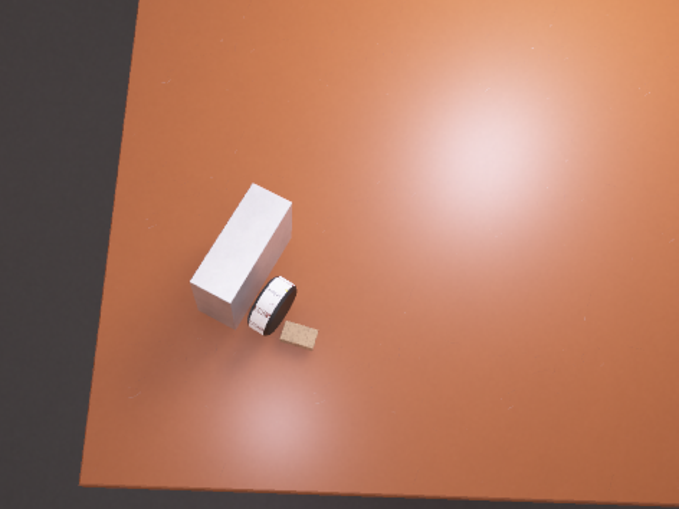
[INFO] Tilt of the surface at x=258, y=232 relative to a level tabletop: 0 deg
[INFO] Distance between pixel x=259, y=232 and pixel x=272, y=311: 11.1 cm
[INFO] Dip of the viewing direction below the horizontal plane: 67 deg
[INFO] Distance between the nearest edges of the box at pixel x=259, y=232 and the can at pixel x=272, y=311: 1.6 cm
